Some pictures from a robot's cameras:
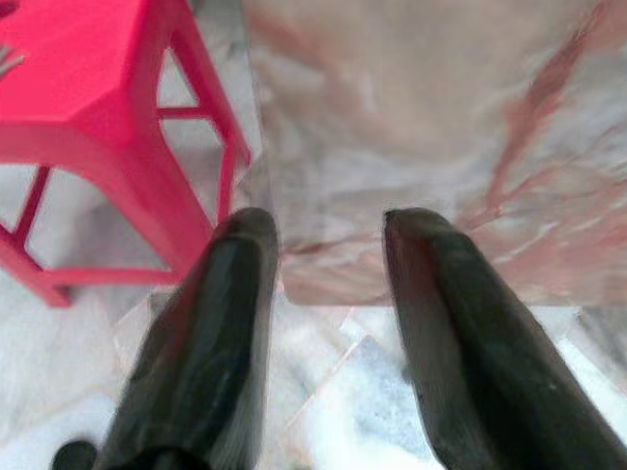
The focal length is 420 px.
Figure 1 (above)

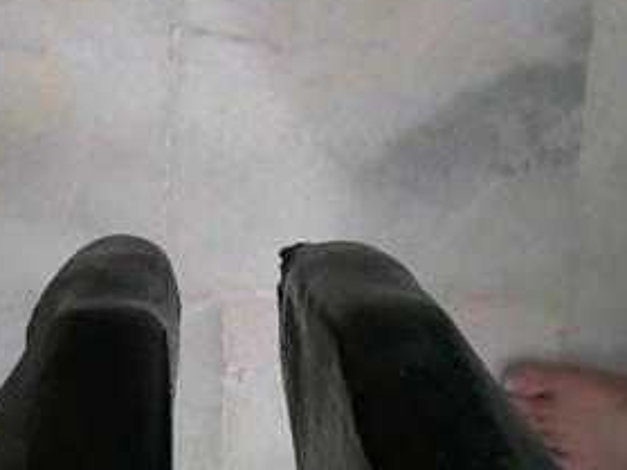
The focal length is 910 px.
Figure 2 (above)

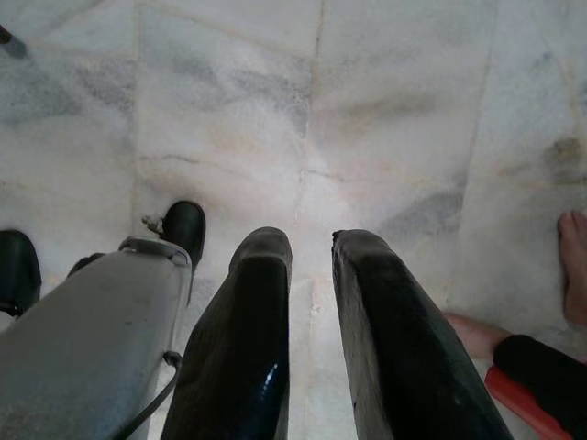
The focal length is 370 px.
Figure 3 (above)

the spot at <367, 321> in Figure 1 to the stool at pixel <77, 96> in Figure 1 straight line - 55 cm
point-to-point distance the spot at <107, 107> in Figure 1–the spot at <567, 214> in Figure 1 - 37 cm
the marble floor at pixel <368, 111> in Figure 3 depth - 65 cm
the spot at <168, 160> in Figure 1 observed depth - 45 cm
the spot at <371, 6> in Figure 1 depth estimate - 16 cm
